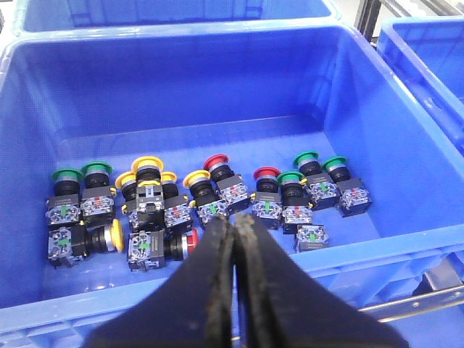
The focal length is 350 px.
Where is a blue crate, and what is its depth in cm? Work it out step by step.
Pixel: (36, 16)
Edges: (15, 17), (338, 17)
Span in pixels = 338 − 15 = 323 px
Real span ≈ 41.5 cm
Distance = focal length × real span / span in pixels = 350 × 41.5 / 323 = 45.0 cm
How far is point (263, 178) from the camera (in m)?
0.47
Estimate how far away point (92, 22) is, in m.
0.72
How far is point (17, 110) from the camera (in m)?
0.38
